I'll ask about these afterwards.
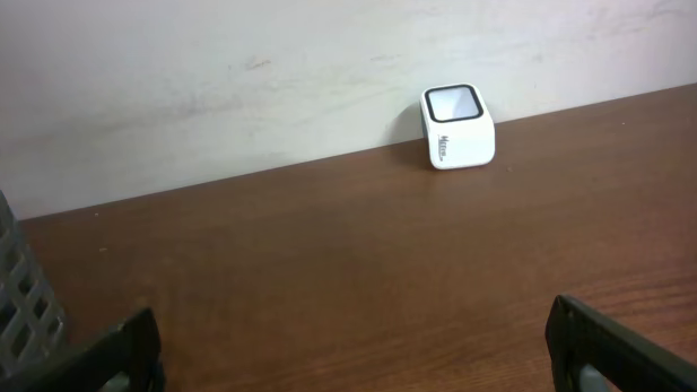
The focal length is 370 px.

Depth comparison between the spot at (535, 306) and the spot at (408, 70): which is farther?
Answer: Looks like the spot at (408, 70).
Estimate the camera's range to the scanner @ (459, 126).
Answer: The scanner @ (459, 126) sits about 50.7 centimeters away.
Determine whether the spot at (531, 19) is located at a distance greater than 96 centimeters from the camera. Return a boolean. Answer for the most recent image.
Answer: false
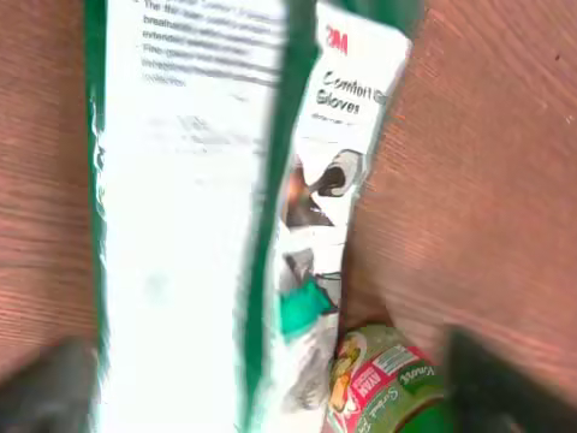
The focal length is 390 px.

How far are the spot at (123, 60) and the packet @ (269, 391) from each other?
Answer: About 15.8 centimeters, straight-line.
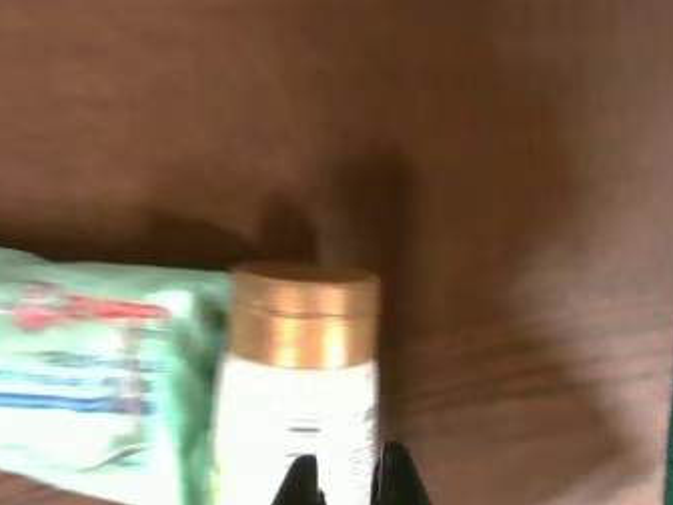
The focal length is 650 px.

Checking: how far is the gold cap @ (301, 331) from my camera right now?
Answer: Looks like 19.2 centimeters.
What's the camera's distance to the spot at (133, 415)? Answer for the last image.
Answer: Roughly 19.4 centimeters from the viewpoint.
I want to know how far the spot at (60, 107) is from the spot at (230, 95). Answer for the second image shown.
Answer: It's about 6.2 centimeters.
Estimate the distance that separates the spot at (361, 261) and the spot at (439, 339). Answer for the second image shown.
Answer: 10.2 centimeters
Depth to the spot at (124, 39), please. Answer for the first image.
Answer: Around 51.4 centimeters.
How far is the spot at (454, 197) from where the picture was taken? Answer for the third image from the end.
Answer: Close to 46.8 centimeters.
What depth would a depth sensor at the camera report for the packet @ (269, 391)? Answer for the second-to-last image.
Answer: Somewhere near 18.9 centimeters.
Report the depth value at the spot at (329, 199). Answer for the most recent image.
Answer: Roughly 23.7 centimeters from the viewpoint.
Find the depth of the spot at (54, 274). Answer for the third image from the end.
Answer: The spot at (54, 274) sits about 45.7 centimeters away.
